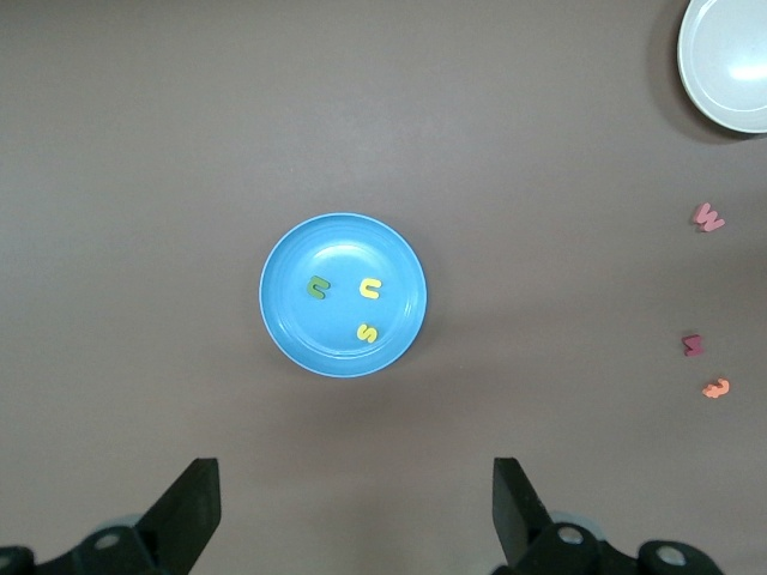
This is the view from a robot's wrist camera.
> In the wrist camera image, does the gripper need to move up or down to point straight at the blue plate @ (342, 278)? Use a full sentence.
Pointing the TCP at the blue plate means moving it in the image up.
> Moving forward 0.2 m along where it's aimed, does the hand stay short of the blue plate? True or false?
true
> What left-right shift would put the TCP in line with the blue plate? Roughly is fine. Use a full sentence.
To be in line with the blue plate, the fingertips should slide 0.05 m to the left.
